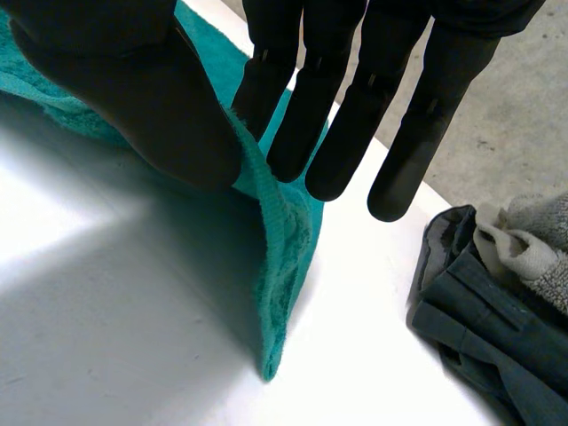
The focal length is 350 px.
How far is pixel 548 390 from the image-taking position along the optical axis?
207 mm

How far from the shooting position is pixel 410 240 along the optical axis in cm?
36.3

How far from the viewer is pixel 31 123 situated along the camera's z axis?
0.17m

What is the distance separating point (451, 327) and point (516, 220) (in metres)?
0.12

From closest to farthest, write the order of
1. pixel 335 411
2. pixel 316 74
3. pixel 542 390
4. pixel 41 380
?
pixel 41 380
pixel 316 74
pixel 335 411
pixel 542 390

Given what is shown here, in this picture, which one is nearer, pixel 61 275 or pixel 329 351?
pixel 61 275

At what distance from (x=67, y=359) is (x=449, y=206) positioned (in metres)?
0.61

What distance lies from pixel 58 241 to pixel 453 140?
601 mm

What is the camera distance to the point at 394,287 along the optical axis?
26.9cm

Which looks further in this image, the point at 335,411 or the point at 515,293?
the point at 515,293

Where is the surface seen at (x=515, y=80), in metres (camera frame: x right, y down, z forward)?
(0.356, -0.197, 0.525)

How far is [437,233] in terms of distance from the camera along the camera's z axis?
14.41 inches

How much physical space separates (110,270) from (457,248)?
293 mm

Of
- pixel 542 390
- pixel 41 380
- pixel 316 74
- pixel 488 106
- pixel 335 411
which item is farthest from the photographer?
pixel 488 106

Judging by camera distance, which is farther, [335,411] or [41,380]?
[335,411]

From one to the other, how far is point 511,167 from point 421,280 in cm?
39.3

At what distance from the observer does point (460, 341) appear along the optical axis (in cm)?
22.4

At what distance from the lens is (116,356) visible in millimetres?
120

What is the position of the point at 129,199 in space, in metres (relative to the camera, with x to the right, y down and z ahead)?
(-0.075, -0.005, 0.173)

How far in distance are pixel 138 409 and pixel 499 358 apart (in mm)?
209

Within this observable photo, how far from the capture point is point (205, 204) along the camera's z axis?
0.673ft

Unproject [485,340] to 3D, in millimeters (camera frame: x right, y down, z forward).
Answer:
(132, 84, 224)

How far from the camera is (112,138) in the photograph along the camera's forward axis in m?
0.19
